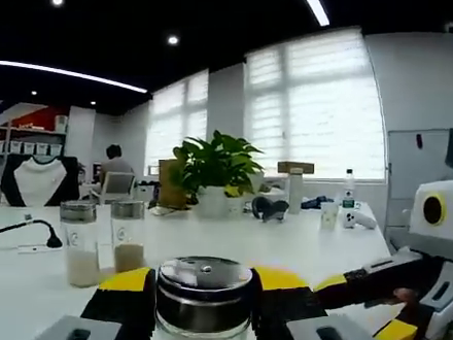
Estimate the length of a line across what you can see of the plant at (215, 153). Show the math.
Real size ~ 23.9 cm
Opposite edges: (214, 133), (217, 186)
Size in pixels = sqrt((217 - 214)**2 + (186 - 133)**2) = 53 px
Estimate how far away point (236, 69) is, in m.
2.810
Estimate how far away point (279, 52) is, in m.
2.370
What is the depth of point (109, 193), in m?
2.493
